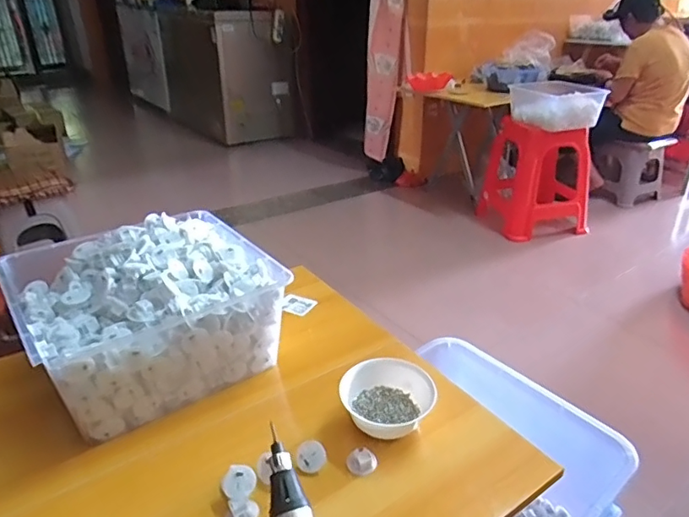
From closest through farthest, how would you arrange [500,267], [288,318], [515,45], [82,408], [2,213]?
[82,408]
[288,318]
[2,213]
[500,267]
[515,45]

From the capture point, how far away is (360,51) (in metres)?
2.49

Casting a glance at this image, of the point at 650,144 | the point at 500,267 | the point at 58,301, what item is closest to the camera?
the point at 58,301

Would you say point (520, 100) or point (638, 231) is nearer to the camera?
point (520, 100)

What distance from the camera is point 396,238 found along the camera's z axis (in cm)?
230.6

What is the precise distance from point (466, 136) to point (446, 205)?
0.32 m

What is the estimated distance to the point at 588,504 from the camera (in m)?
0.99

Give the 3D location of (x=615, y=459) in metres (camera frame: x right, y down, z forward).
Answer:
(0.477, 0.354, 0.895)

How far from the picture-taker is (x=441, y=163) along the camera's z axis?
2447mm

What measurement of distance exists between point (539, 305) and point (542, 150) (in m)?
0.58

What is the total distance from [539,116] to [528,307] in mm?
699

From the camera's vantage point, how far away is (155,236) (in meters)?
0.75

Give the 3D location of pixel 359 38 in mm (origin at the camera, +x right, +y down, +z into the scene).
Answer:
(71, -1031, 2463)

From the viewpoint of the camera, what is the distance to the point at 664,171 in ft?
7.66

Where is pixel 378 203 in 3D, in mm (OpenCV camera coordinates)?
(168, -268, 2544)

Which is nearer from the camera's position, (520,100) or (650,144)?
(520,100)

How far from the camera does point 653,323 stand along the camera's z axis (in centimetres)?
162.5

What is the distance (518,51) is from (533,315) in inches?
54.07

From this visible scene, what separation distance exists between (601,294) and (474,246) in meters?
0.51

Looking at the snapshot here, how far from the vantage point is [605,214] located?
2174 mm

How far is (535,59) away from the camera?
2.42m

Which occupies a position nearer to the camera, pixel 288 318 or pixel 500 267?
pixel 288 318

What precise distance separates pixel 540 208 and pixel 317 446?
1648mm
